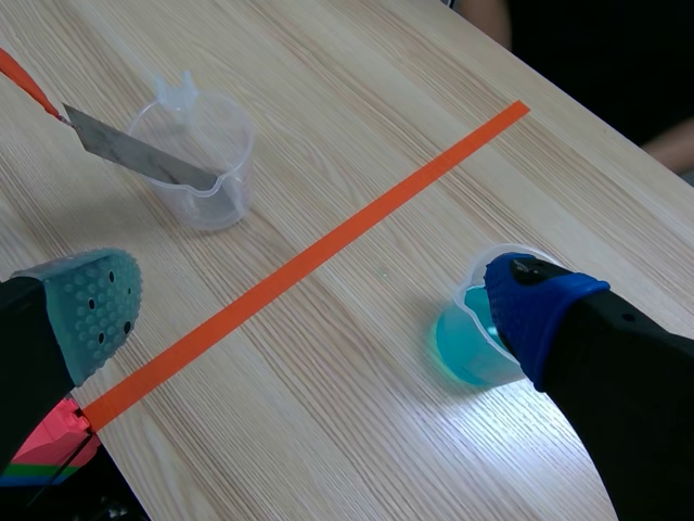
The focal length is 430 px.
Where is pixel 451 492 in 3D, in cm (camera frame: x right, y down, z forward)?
(7.2, 17.1, 30.7)

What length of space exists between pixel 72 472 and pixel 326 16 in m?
0.542

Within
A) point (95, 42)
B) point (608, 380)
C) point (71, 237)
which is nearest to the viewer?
point (608, 380)

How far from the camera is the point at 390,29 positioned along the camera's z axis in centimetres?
53.8

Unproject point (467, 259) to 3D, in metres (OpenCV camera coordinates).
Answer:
(0.107, 0.002, 0.399)

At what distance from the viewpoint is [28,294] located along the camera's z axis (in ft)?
0.253

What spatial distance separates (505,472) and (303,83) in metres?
0.430

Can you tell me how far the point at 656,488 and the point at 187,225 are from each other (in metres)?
0.369

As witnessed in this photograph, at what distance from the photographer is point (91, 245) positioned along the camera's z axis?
0.360 meters

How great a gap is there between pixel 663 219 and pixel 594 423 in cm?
47.4

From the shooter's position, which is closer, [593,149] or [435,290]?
[435,290]

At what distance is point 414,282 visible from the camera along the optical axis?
1.249 ft

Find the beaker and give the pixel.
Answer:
(477, 335)

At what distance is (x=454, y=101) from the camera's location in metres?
0.492

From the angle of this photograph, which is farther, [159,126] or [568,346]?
[159,126]

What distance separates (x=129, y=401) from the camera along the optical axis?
30.9 centimetres

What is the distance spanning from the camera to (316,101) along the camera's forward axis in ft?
1.531

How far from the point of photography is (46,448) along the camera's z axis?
10.63 inches
